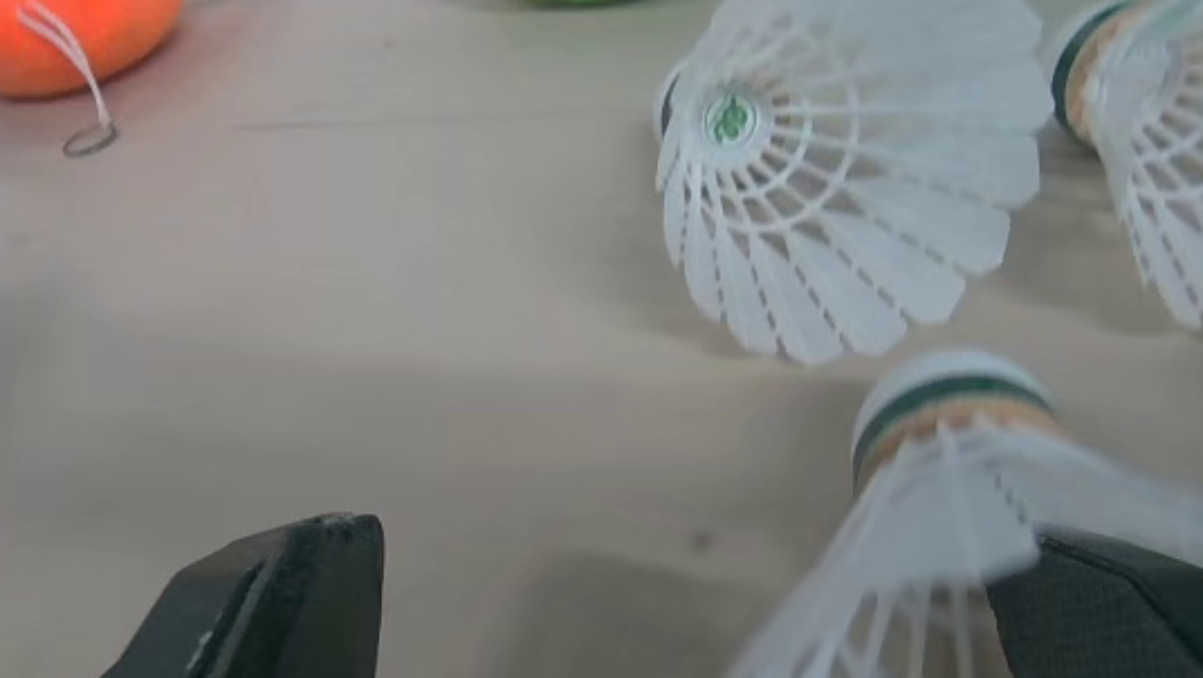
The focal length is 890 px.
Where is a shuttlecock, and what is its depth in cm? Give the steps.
Position in the image: (856, 106)
Endpoints: (658, 165), (1050, 114)
Apparent size = √((1050 - 658)² + (165 - 114)²) = 395 px
True size ≈ 7.0 cm
Distance from the camera = focal length · true size / apparent size = 890 · 7.0 / 395 = 15.8 cm
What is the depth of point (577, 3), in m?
0.292
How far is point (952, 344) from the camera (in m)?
0.147
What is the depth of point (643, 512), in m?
0.132
